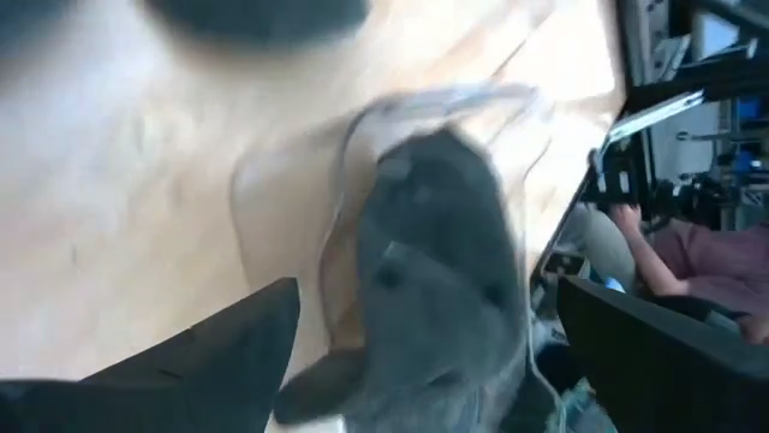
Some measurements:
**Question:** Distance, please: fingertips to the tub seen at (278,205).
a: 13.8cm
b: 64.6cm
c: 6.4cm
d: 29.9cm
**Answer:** a

